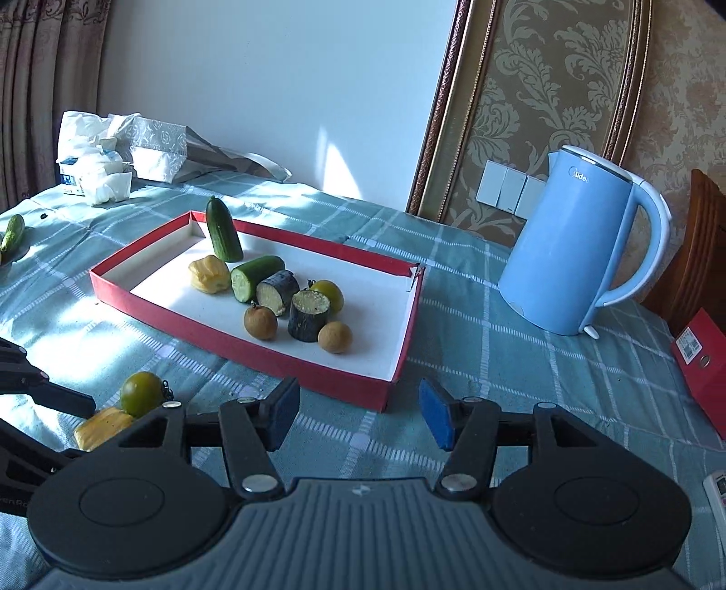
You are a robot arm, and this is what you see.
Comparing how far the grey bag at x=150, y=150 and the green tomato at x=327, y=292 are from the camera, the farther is the grey bag.
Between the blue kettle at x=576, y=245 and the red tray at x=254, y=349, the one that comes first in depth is the red tray.
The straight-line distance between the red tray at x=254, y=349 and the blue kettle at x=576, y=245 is 37 centimetres.
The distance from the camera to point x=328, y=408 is 25 centimetres.
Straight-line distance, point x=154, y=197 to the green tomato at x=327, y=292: 43 centimetres.
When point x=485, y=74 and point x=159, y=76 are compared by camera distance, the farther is point x=159, y=76.
